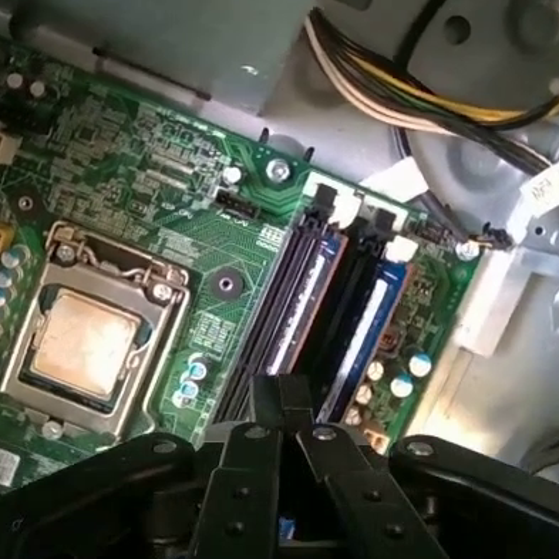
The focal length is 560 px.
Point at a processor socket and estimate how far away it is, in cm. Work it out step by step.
Pixel: (88, 349)
Endpoints: (68, 432), (127, 246)
Span in the image = sqrt((127 - 68)**2 + (432 - 246)**2) = 195 px
Physical span ~ 7.1 cm
Depth = focal length * physical span / span in the image = 560 * 7.1 / 195 = 20.4 cm
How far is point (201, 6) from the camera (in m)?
0.093
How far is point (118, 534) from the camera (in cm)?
9.9
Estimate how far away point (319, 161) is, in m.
0.204
